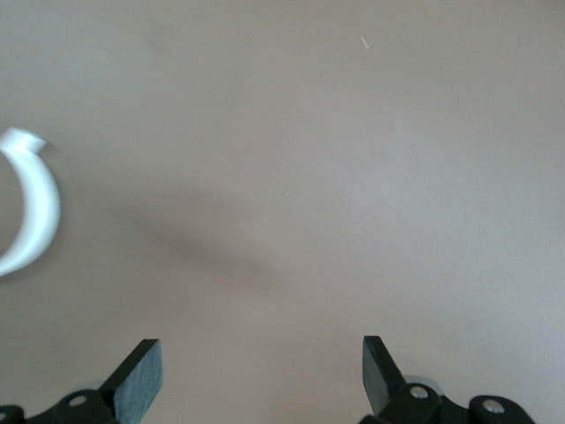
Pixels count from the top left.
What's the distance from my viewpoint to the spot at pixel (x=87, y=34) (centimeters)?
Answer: Roughly 34.9 centimeters.
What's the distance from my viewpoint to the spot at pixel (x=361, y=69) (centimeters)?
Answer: Roughly 36.7 centimeters.
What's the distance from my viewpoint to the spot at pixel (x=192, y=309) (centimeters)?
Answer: Roughly 38.7 centimeters.
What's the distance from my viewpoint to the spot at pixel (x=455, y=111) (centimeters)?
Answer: Roughly 37.7 centimeters.
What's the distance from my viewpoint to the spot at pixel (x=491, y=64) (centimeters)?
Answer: Roughly 37.3 centimeters.
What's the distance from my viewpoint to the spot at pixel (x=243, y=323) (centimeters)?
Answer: Roughly 39.2 centimeters.
